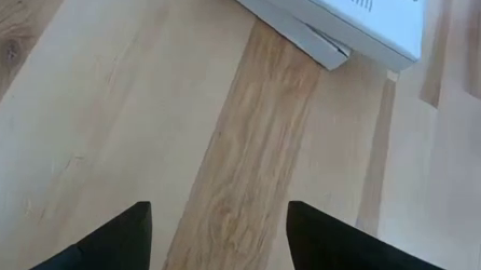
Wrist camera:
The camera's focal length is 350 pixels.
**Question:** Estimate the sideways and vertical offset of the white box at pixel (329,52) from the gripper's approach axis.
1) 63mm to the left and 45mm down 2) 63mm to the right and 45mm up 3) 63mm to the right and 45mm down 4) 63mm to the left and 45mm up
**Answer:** 2

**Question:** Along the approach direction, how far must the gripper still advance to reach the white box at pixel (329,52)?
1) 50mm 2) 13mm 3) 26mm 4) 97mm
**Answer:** 4

